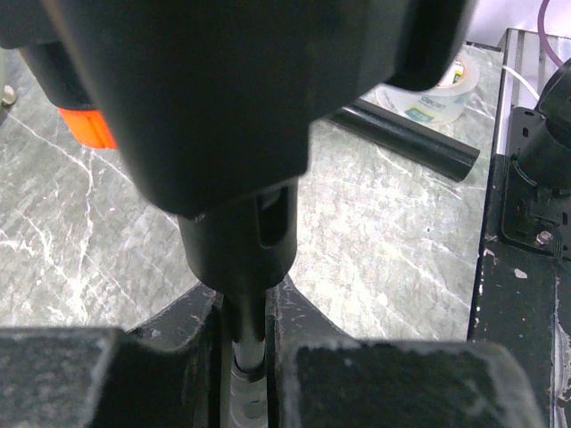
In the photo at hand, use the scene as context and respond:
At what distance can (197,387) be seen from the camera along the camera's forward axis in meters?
0.07

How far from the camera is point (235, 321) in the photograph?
0.343ft

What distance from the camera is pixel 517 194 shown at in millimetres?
394

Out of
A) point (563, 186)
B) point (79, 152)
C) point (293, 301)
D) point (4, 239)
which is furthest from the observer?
point (79, 152)

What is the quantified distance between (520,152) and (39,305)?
0.48 metres

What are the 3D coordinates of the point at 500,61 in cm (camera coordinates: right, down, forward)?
(29.6, -21.2, 54.2)

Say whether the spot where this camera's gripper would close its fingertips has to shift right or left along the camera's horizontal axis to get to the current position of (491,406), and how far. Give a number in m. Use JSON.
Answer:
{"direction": "right", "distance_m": 0.029}

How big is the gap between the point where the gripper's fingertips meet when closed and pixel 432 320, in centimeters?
23.7

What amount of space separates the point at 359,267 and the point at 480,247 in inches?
4.77

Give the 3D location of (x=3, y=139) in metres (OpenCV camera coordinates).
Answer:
(-0.327, -0.086, 0.428)

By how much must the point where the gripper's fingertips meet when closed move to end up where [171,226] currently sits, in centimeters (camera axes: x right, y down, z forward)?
(-9.9, -0.6, 22.3)

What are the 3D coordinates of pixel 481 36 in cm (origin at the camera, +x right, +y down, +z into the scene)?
(29.9, -27.2, 59.9)

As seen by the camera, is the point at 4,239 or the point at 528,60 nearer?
the point at 4,239

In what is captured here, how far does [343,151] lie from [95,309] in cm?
29.6

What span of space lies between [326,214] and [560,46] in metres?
0.46

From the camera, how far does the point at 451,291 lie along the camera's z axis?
0.34 m

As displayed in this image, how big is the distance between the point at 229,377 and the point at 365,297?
0.24m

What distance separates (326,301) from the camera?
1.096 feet

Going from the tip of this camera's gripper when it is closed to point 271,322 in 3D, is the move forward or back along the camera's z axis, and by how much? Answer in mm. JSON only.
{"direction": "back", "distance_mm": 63}

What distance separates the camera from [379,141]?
0.43 meters

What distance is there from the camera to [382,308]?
33.3 cm

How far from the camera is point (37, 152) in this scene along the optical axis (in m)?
0.42

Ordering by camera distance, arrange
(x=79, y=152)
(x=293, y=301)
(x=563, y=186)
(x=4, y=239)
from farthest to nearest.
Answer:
(x=79, y=152) → (x=563, y=186) → (x=4, y=239) → (x=293, y=301)

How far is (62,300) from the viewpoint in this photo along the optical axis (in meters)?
0.32

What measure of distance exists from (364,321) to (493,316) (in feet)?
0.36

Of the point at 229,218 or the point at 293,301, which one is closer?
the point at 229,218

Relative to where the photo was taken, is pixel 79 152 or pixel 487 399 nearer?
pixel 487 399
